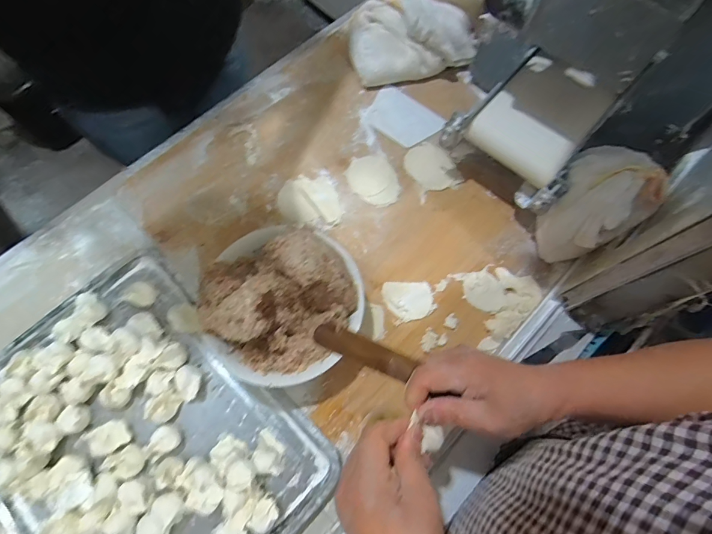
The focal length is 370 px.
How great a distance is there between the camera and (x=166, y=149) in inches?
24.60

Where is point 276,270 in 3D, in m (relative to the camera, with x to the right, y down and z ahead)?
(-0.086, 0.003, 0.402)

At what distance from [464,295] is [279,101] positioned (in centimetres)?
43.1

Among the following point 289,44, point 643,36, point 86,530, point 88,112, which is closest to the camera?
point 643,36

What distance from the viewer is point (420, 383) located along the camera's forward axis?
31.0cm

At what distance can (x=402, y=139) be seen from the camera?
61.3 cm

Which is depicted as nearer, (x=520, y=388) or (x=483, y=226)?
(x=520, y=388)

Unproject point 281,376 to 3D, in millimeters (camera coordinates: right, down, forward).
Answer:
(-84, 124, 423)

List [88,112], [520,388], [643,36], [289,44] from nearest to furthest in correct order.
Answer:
[520,388], [643,36], [88,112], [289,44]

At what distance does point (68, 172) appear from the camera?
1.464 meters

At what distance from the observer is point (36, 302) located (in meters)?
0.540

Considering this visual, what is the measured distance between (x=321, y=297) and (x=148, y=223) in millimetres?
316

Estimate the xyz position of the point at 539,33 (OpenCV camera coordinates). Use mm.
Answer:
(202, -257, 413)

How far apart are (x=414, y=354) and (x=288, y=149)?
36.8cm

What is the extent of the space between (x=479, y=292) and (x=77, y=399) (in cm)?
54.6

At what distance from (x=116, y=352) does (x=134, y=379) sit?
0.041 m

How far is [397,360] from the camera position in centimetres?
31.7

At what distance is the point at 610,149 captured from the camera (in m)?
0.488

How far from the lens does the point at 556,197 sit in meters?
0.474

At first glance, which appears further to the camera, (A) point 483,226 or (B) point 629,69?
(A) point 483,226

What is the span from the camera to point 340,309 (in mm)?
434

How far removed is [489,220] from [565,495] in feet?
1.285
